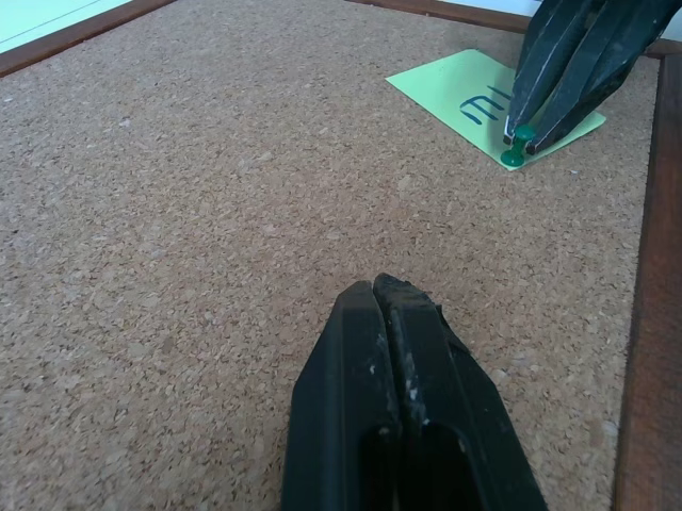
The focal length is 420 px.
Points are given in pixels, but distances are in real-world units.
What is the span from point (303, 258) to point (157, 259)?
0.041m

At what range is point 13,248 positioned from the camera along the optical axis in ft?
0.393

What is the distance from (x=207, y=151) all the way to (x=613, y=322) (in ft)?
0.442

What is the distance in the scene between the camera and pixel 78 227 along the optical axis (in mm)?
125

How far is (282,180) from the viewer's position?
0.138 metres

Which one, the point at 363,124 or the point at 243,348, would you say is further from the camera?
the point at 363,124

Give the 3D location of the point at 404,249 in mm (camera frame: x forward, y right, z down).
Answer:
(118, 18, -2)

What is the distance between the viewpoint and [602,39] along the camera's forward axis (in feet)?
0.423

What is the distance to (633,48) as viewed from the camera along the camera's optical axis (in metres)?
0.127

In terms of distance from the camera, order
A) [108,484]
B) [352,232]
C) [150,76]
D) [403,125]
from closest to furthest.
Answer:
[108,484], [352,232], [403,125], [150,76]

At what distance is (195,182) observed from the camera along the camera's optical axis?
137 mm

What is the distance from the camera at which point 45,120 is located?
0.537 ft

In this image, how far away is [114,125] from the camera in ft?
0.526

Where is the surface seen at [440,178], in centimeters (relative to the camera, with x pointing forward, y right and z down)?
(13.8, 3.3, -2.6)

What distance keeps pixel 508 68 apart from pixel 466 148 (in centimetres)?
6.9

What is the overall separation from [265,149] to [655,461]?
13.6 cm

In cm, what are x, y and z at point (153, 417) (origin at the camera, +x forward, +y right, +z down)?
(8.9, -4.0, 3.4)

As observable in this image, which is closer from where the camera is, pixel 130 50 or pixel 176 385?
pixel 176 385

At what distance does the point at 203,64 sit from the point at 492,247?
0.157 m

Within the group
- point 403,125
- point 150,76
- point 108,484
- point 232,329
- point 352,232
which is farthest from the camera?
point 150,76

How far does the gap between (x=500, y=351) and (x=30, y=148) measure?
17.2 cm

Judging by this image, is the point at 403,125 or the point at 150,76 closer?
the point at 403,125

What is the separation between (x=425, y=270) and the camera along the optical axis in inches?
4.45
